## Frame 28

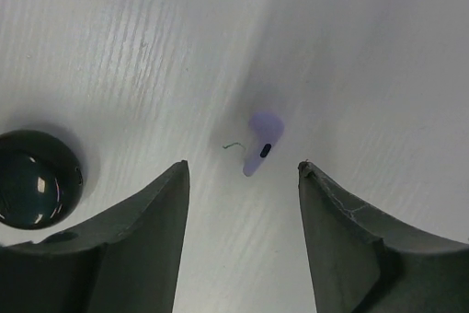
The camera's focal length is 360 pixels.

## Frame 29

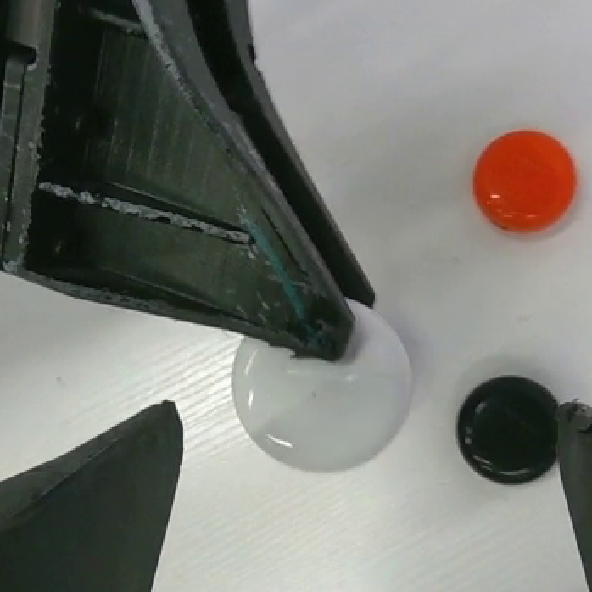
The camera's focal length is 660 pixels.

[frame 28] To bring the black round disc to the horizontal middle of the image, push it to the right.
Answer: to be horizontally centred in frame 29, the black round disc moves left.
